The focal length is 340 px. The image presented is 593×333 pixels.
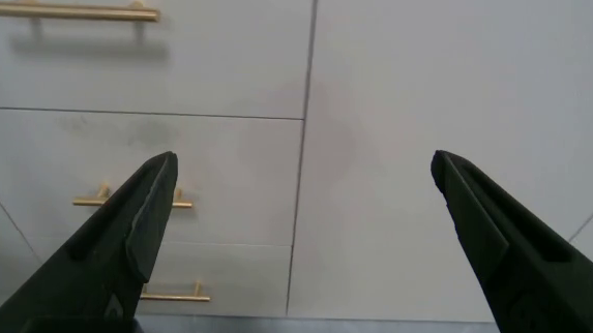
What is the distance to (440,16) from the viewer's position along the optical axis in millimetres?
308

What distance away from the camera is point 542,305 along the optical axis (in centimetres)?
7.3

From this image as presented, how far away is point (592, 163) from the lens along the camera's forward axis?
43.5 cm

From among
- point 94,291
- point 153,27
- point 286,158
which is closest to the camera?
point 94,291

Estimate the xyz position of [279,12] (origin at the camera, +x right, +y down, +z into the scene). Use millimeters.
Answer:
(-15, -138, 300)

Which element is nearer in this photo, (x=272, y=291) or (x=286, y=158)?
(x=286, y=158)

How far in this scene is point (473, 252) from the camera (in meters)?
0.10

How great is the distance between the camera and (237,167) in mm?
424

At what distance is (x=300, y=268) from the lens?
0.58 m

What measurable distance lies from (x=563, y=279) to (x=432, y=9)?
292mm

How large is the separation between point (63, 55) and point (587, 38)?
1.654ft

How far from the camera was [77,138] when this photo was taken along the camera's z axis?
38.1 centimetres

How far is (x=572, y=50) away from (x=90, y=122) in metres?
0.51

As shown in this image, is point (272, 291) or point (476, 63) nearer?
point (476, 63)

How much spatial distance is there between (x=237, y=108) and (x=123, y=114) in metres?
0.13

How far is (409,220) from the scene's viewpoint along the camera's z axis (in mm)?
504

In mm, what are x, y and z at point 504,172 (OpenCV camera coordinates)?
(269, 7, 443)

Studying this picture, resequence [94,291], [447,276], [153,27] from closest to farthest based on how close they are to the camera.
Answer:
[94,291] → [153,27] → [447,276]

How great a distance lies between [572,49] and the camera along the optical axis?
0.34 metres

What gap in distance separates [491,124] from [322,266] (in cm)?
34.1

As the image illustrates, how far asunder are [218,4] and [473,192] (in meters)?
0.27

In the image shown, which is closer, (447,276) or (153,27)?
(153,27)

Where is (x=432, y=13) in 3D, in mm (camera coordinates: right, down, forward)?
(122, -138, 306)
